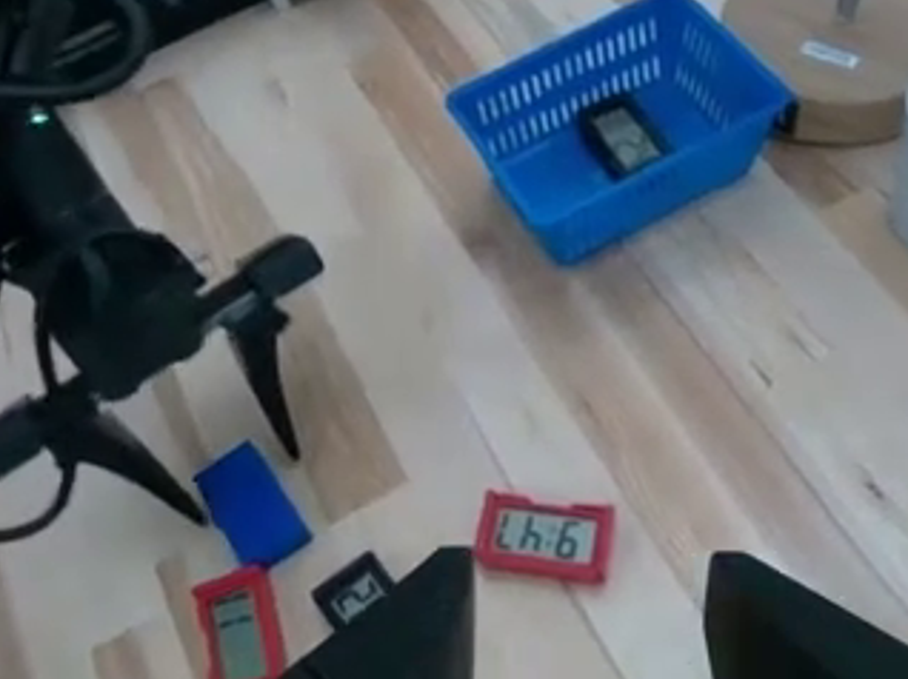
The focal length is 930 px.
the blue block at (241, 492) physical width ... 3.5 centimeters
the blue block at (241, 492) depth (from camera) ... 46.3 centimeters
